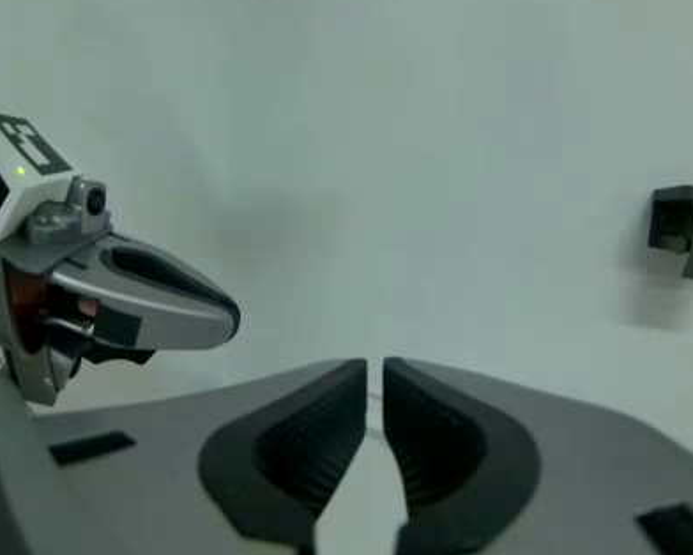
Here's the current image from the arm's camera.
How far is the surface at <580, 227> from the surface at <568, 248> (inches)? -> Around 1.7 in
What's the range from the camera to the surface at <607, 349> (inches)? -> Around 14.2 in
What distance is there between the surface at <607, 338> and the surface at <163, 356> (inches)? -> Around 42.6 in
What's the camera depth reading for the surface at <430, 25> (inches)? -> Around 15.2 in
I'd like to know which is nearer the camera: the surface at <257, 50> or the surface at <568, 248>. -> The surface at <568, 248>
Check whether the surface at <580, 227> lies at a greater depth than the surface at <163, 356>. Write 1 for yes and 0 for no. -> 0
